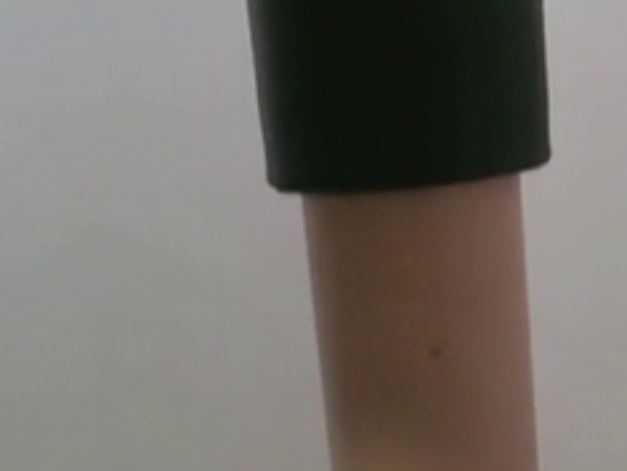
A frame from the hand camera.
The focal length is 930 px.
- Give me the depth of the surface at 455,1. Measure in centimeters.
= 7.0
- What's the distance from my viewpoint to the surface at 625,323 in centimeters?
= 65.5
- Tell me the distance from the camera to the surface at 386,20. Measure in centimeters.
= 7.0
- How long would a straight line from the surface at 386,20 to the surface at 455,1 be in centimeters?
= 0.5
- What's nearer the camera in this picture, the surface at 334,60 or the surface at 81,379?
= surface at 334,60
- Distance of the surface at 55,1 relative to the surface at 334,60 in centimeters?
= 67.5
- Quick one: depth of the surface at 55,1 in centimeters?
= 70.2
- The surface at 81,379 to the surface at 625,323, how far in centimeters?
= 41.4
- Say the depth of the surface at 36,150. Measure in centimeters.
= 70.3
